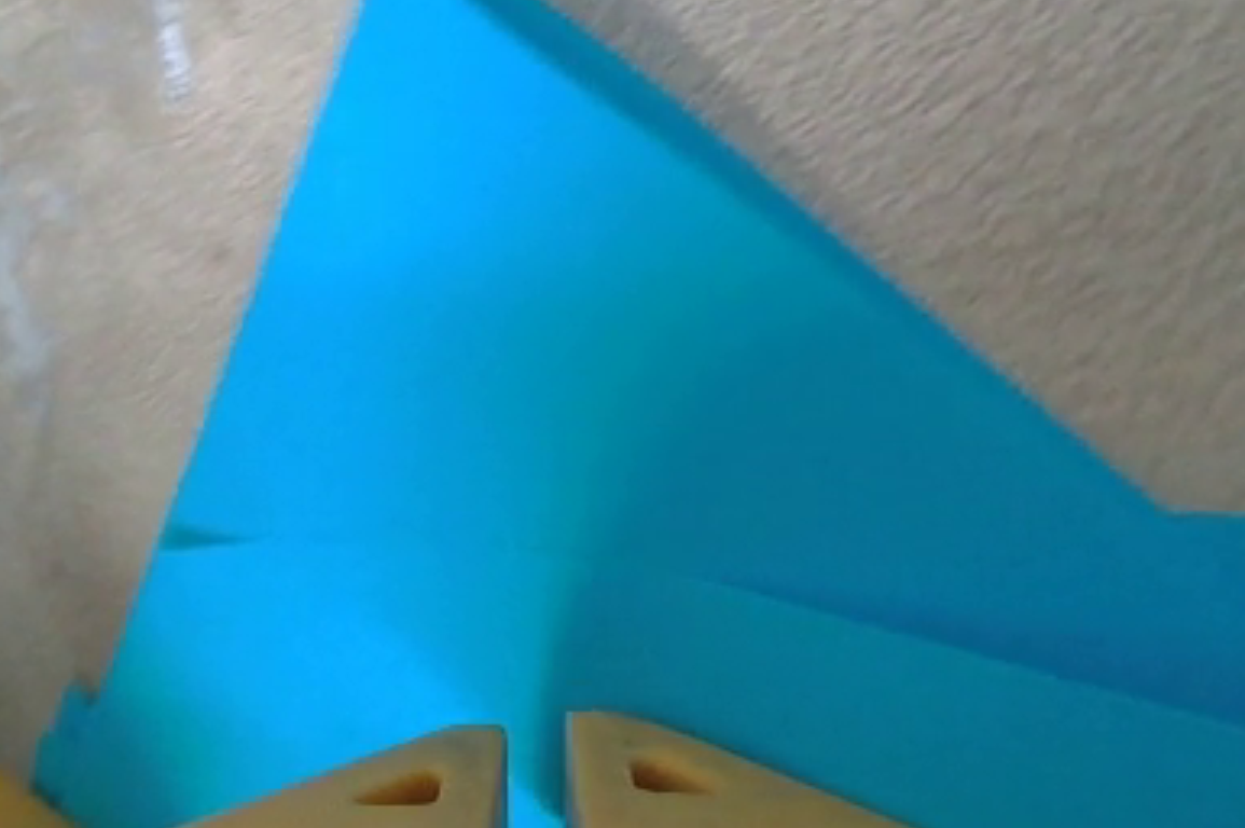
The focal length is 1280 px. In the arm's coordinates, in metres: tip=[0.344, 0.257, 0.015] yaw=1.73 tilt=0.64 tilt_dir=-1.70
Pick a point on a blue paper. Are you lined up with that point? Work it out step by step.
Blue paper: pixel (573, 428)
Spot straight below the gripper: (558, 760)
Offset right in the picture ≈ 0.002 m
Offset up in the picture ≈ 0.028 m
Picture right, in the arm's axes = (cos(yaw), sin(yaw)) = (cos(1.73), sin(1.73)) = (-0.159, 0.987)
Picture up, in the arm's axes = (-sin(yaw), cos(yaw)) = (-0.987, -0.159)
Move = offset right × picture right + offset up × picture up = 0.002 × (-0.159, 0.987) + 0.028 × (-0.987, -0.159) = (-0.028, -0.002) m
Target = tip + move = (0.344, 0.257) + (-0.028, -0.002) = (0.316, 0.255) m
Distance to move = √((-0.028)² + (-0.002)²) = 0.028 m
Lined up (within 0.02 m)? 0.028 ≥ 0.02, so no
